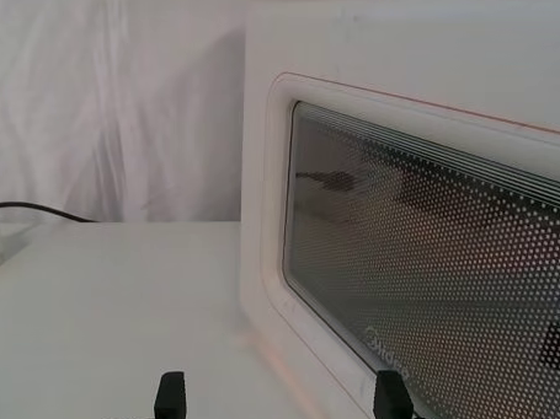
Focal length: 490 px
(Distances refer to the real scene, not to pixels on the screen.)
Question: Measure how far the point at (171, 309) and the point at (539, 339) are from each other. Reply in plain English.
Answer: The point at (539, 339) lies at a distance from the point at (171, 309) of about 12.4 in.

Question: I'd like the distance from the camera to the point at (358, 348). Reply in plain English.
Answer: The estimated depth of the point at (358, 348) from the camera is 11.1 in.

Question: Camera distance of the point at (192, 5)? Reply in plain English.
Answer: The camera is separated from the point at (192, 5) by 23.6 in.

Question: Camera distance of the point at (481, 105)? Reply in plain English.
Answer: Seen from the camera, the point at (481, 105) lies at a depth of 7.1 in.

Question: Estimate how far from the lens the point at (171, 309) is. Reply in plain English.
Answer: Seen from the camera, the point at (171, 309) lies at a depth of 16.8 in.

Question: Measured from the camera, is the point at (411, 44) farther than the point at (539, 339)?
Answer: yes

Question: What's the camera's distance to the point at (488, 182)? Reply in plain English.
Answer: The depth of the point at (488, 182) is 7.5 in.

